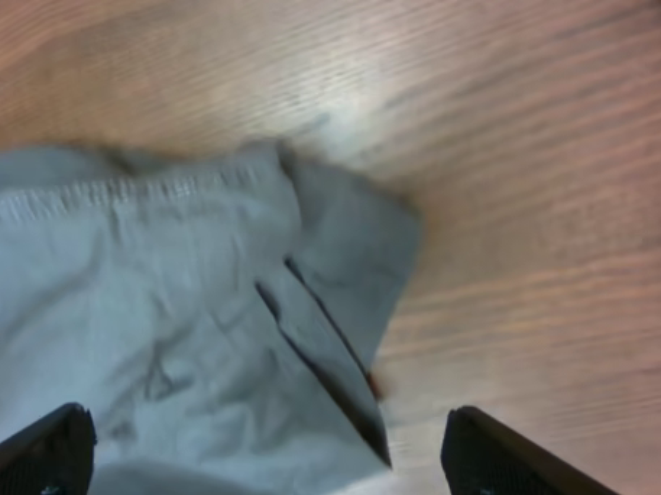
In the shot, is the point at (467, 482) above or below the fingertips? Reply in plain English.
The point at (467, 482) appears below the fingertips in the shot.

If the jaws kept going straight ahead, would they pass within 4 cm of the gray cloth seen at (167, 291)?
Nope.

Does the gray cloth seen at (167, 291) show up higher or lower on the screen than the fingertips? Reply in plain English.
The gray cloth seen at (167, 291) is higher in the image.

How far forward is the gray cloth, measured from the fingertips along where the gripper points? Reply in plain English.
The remaining forward travel before the fingers are even with the gray cloth is 16.8 cm.

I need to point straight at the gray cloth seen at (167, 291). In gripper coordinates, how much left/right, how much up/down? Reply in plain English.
In gripper coordinates, pointing the fingers straight at the gray cloth seen at (167, 291) calls for a shift of 6.0 cm to the left and 6.0 cm down.

